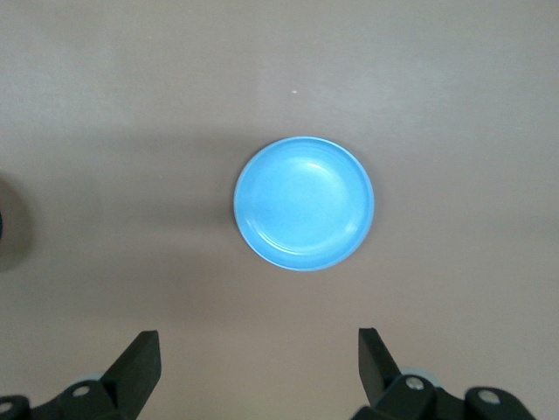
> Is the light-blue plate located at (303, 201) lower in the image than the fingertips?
no
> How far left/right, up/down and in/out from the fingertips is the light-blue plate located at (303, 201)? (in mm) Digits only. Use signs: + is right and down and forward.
[+45, -36, +332]
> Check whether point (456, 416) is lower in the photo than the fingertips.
yes
